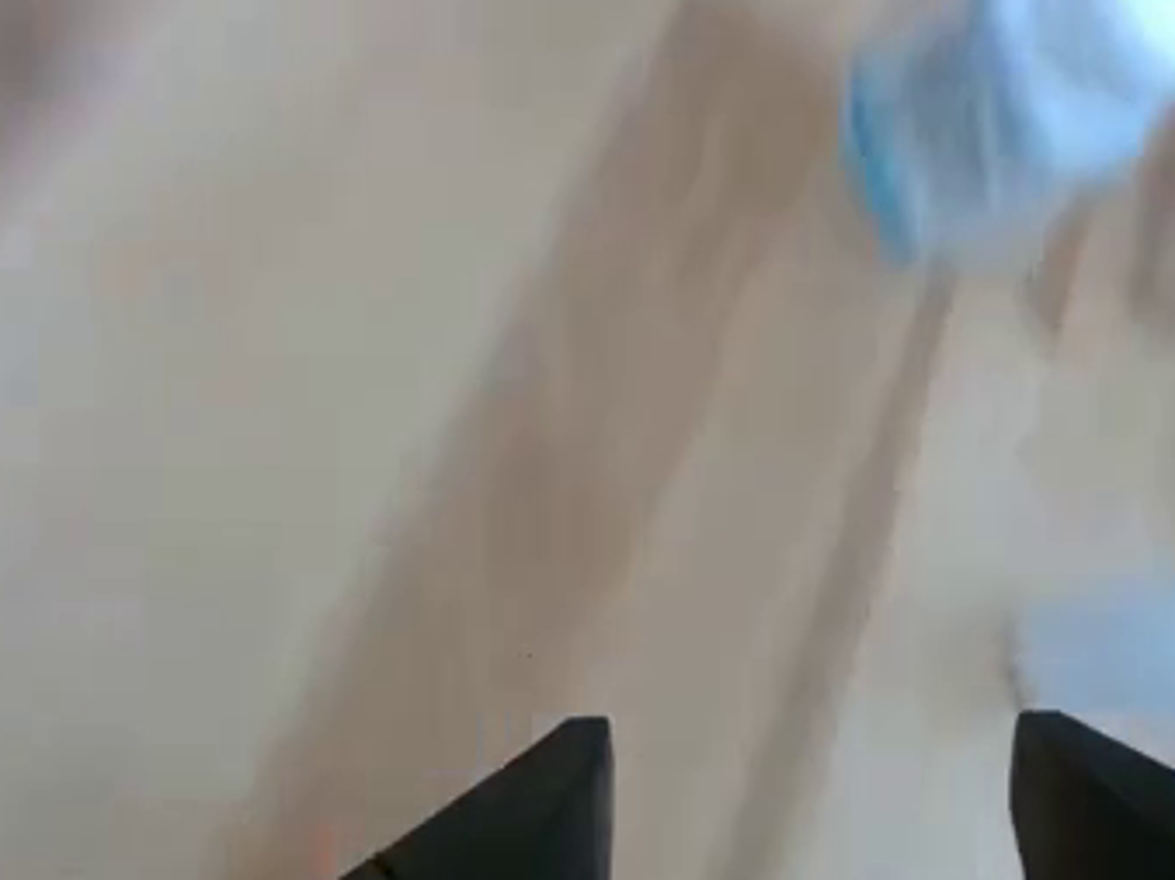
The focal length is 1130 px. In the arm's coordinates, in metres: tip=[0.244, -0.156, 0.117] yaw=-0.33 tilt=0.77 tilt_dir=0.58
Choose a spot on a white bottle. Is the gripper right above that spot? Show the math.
White bottle: at (1013, 102)
Going straight down, the gripper lands at: (436, 803)
Error right in the image ≈ 0.096 m
Error up in the image ≈ 0.145 m
Image right, in the arm's axes = (cos(yaw), sin(yaw)) = (cos(-0.33), sin(-0.33)) = (0.946, -0.324)
Image up, in the arm's axes = (-sin(yaw), cos(yaw)) = (0.324, 0.946)
Move = error right × image right + error up × image up = 0.096 × (0.946, -0.324) + 0.145 × (0.324, 0.946) = (0.138, 0.106) m
Target = tip + move = (0.244, -0.156) + (0.138, 0.106) = (0.382, -0.050) m
Length of the move = √(0.138² + 0.106²) = 0.174 m
Lined up (within 0.02 m)? 0.174 ≥ 0.02, so no
